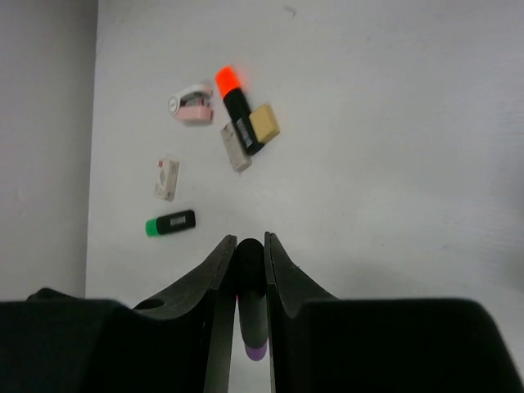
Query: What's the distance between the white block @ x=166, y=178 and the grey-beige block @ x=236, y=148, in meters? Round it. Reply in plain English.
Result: The Euclidean distance from the white block @ x=166, y=178 to the grey-beige block @ x=236, y=148 measures 0.14 meters.
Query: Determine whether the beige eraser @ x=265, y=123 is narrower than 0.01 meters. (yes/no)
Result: no
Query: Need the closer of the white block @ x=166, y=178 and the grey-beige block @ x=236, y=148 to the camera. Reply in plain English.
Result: Of the white block @ x=166, y=178 and the grey-beige block @ x=236, y=148, nearest the camera position is the grey-beige block.
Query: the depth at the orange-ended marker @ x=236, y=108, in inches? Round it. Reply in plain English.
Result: From the lens, the orange-ended marker @ x=236, y=108 is about 14 inches away.
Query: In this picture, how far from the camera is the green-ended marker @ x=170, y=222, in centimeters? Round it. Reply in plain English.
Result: From the viewpoint of this photo, the green-ended marker @ x=170, y=222 is 44 centimeters away.
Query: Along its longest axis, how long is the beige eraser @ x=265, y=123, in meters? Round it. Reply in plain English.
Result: The longest side of the beige eraser @ x=265, y=123 is approximately 0.04 meters.
